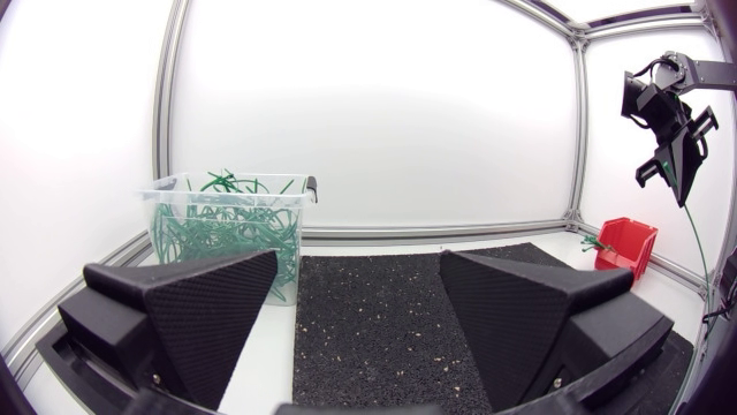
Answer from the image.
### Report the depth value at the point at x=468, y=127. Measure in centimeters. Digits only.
64.9

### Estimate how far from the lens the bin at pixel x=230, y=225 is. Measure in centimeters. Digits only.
30.9

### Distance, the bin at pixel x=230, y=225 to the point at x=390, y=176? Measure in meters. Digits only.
0.421

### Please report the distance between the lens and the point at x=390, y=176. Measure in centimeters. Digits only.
64.1

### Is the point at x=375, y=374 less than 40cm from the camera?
yes

